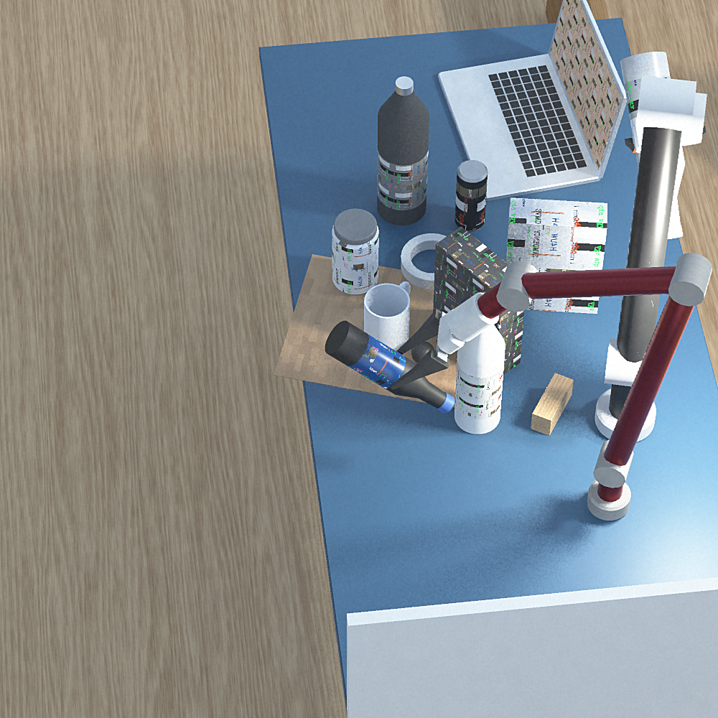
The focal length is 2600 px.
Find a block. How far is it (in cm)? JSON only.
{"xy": [551, 404], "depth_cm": 428.7}
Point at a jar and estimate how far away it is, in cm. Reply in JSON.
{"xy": [355, 251], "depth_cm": 439.3}
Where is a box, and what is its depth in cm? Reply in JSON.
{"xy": [558, 243], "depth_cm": 432.8}
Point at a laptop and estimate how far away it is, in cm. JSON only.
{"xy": [541, 110], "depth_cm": 474.9}
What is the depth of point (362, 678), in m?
3.707
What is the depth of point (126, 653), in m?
5.016
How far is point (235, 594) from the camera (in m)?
5.102
